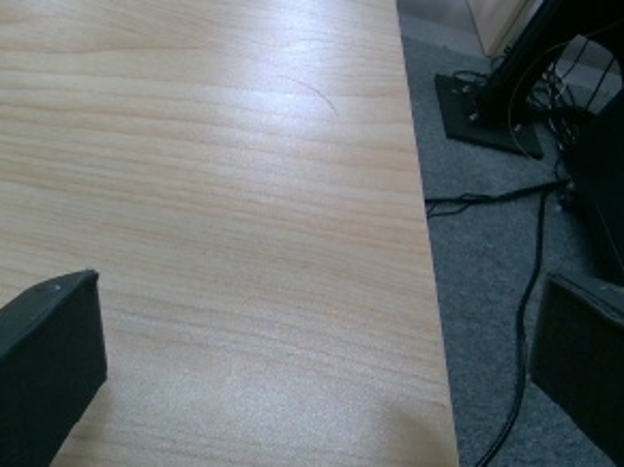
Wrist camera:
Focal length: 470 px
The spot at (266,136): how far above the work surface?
Roughly 0.0 centimetres.
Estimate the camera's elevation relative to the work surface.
Roughly 10.5 centimetres.
